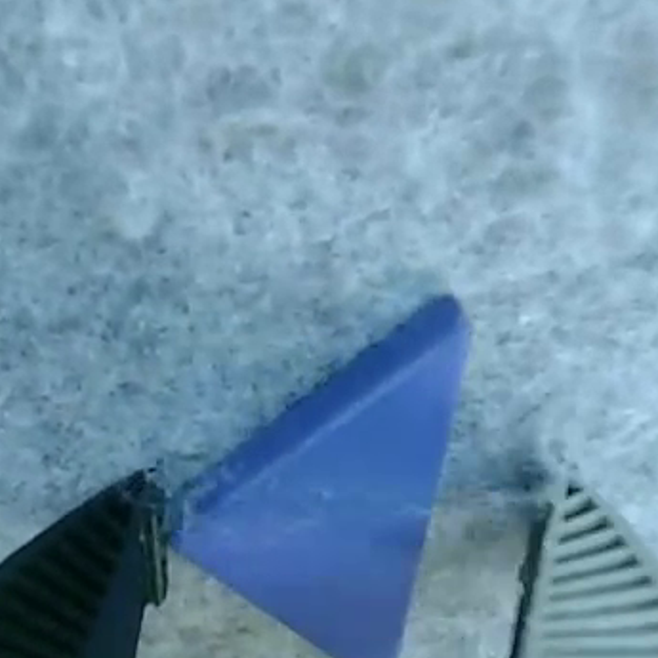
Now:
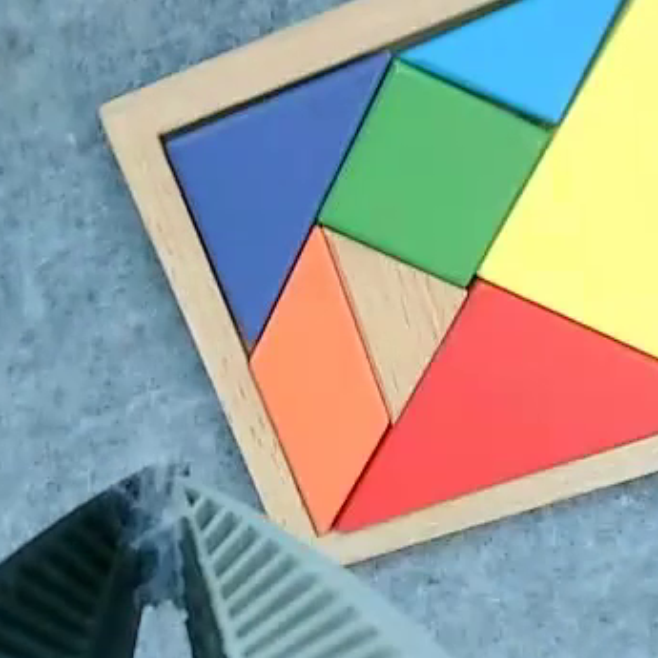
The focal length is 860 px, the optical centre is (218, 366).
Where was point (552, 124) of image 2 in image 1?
out of view
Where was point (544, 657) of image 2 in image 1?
out of view
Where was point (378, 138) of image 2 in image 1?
out of view
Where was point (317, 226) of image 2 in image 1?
out of view
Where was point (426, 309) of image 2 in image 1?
out of view
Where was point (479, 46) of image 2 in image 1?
out of view
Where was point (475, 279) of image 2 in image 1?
out of view
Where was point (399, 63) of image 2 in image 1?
out of view
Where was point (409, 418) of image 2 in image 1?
out of view
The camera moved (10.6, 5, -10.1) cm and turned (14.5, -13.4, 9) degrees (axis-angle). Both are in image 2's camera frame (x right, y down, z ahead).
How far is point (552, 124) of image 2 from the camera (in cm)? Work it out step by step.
Match in image 1: out of view, so can't triangulate
Estimated depth ≈ 16.8 cm
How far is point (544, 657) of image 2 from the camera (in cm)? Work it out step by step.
Match in image 1: out of view, so can't triangulate
Estimated depth ≈ 22.4 cm
